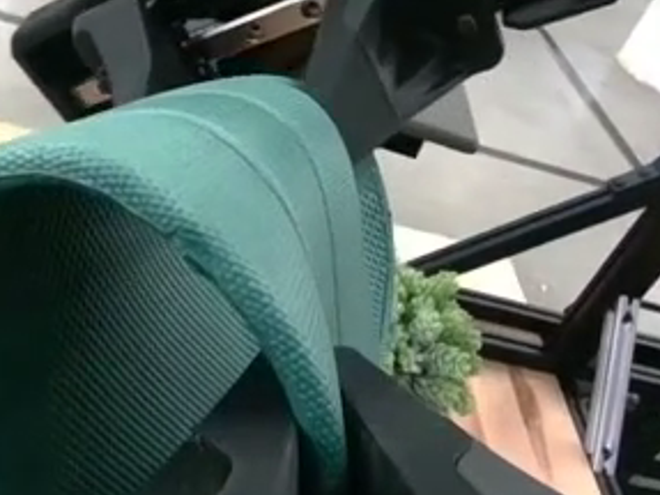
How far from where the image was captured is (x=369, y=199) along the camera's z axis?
0.158 m

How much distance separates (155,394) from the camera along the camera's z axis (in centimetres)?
13.4

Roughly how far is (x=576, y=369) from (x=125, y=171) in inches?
27.66

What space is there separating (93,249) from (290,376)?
60 mm

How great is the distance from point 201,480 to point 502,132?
10.748 feet

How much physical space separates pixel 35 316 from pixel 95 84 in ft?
0.471

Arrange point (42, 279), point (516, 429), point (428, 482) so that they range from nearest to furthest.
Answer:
point (428, 482) → point (42, 279) → point (516, 429)

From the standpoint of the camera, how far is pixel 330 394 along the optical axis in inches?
3.21

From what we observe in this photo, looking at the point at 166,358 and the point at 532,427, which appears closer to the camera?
the point at 166,358

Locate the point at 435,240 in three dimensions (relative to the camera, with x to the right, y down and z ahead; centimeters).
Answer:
(9.7, -0.7, 72.3)

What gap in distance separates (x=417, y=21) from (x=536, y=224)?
1.541 ft

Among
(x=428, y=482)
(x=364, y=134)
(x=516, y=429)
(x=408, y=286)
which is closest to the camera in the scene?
(x=428, y=482)

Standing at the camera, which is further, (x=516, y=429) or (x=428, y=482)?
(x=516, y=429)

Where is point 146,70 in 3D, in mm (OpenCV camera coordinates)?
(-53, -51, 208)

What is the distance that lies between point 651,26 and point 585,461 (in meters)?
3.978

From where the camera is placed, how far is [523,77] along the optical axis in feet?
12.500

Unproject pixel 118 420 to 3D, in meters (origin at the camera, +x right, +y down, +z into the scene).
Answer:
(-0.038, 0.031, 0.129)

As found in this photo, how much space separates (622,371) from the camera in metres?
0.676

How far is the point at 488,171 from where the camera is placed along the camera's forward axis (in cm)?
290.5

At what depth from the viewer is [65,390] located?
0.124 m

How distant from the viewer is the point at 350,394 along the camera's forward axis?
0.088 metres

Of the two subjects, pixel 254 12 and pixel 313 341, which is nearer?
pixel 313 341

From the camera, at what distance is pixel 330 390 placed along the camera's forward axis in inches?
3.24
